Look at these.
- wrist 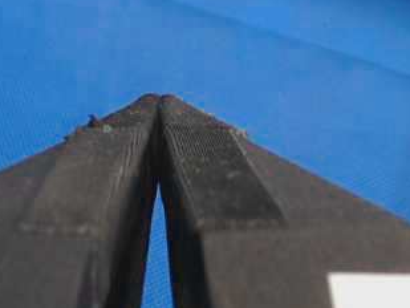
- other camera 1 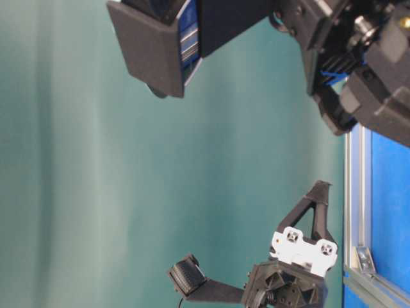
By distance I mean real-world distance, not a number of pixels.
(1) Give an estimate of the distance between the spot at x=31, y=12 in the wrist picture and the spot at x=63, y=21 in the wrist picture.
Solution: 0.012 m
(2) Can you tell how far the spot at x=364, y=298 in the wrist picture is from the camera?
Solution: 0.068 m
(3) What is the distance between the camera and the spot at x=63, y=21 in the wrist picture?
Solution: 0.293 m
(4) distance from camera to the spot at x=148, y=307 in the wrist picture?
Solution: 0.239 m
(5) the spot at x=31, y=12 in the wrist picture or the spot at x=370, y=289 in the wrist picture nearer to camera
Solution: the spot at x=370, y=289 in the wrist picture
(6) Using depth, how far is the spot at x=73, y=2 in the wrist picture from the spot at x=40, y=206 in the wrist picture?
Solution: 0.225 m
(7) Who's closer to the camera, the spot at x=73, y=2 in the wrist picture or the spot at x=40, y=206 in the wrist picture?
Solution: the spot at x=40, y=206 in the wrist picture
